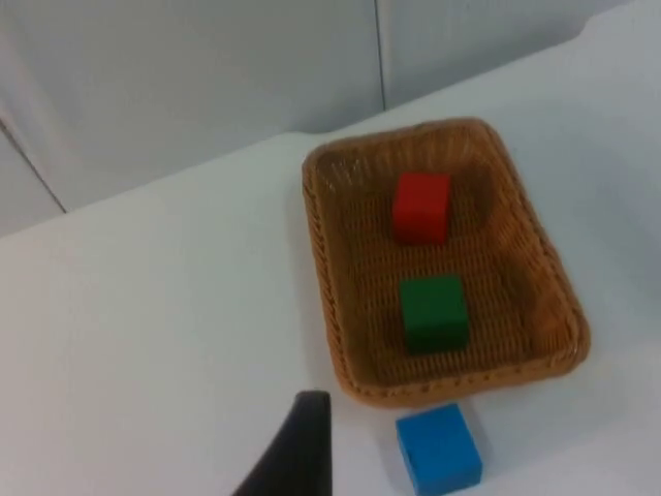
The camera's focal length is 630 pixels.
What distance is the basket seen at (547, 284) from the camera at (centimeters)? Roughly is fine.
52 cm
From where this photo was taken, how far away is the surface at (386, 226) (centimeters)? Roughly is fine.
64 cm
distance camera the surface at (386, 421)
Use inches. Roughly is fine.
21 in
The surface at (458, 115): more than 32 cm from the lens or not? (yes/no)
yes
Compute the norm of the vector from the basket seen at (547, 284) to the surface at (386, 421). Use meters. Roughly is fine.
0.17 m
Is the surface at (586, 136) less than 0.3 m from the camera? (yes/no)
no
